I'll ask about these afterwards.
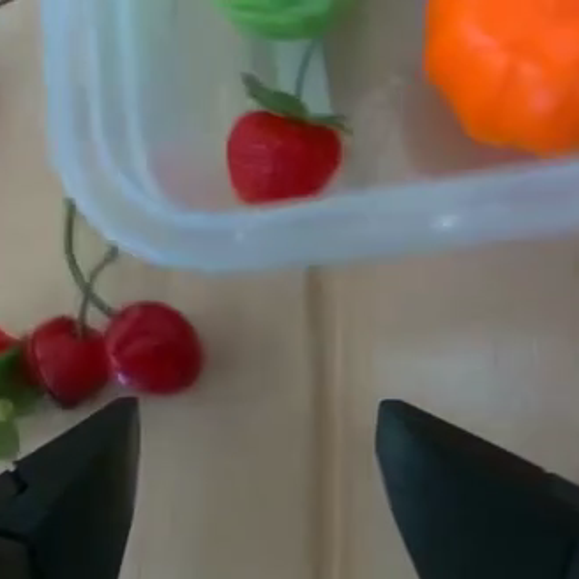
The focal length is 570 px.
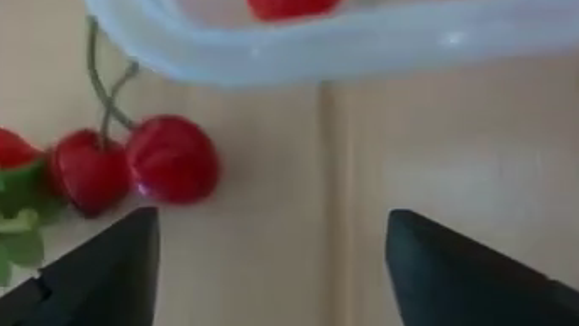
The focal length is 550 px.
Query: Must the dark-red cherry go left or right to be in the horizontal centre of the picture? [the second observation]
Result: right
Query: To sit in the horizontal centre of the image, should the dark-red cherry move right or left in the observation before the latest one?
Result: right
